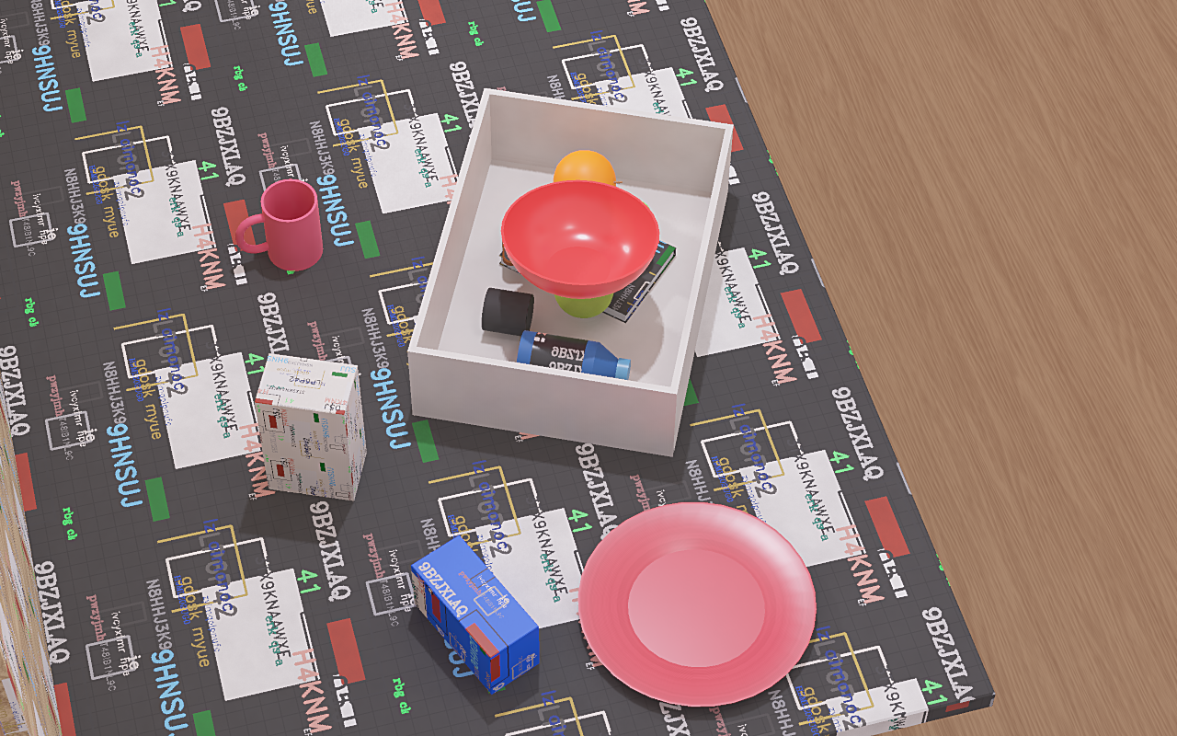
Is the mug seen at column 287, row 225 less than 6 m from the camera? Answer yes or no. yes
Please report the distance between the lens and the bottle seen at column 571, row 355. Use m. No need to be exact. 2.9 m
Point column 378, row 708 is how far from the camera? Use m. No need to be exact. 2.7 m
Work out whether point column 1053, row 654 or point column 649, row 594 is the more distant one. point column 1053, row 654
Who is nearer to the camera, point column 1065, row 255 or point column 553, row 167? point column 553, row 167
